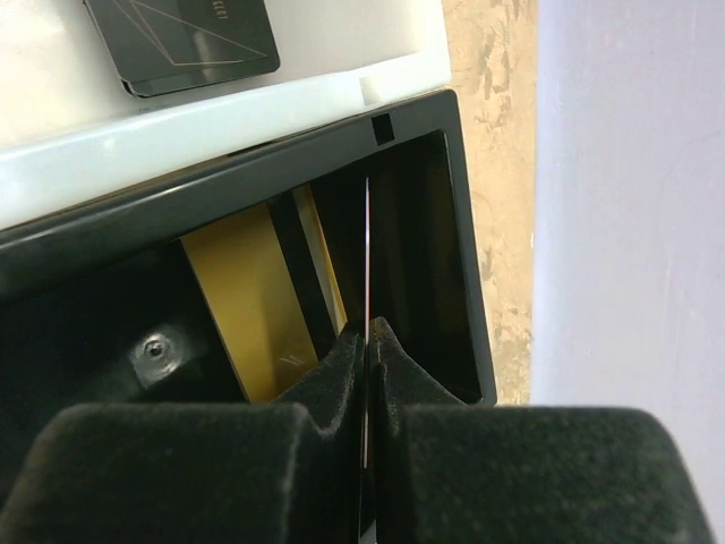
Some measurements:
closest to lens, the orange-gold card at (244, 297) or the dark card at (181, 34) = the dark card
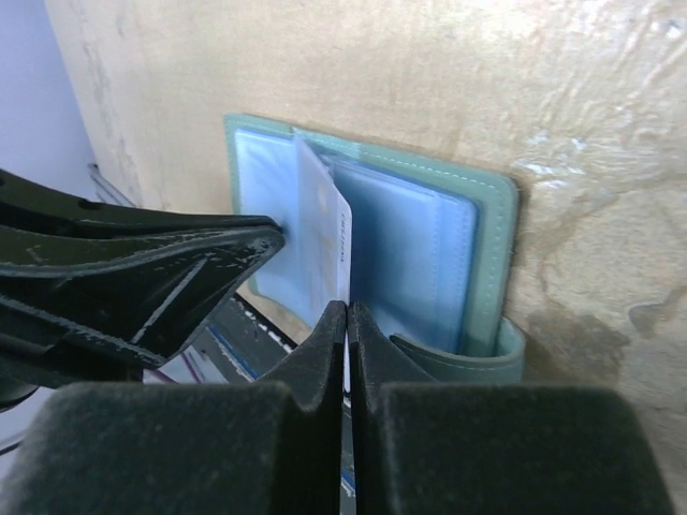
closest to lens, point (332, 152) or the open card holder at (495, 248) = the open card holder at (495, 248)
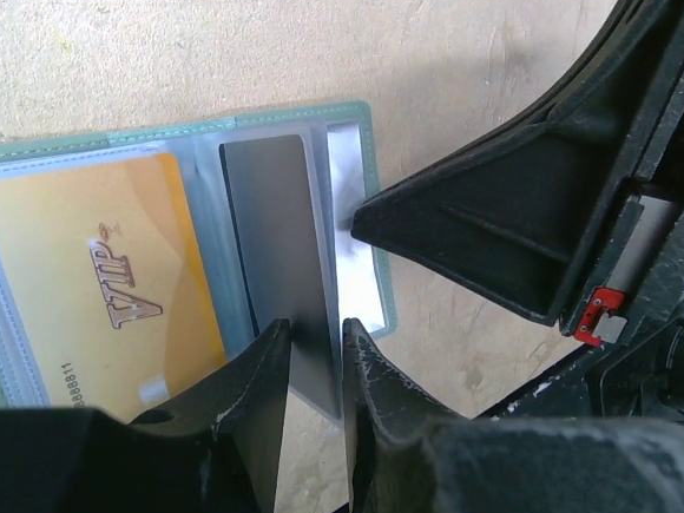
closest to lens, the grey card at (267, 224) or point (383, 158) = the grey card at (267, 224)
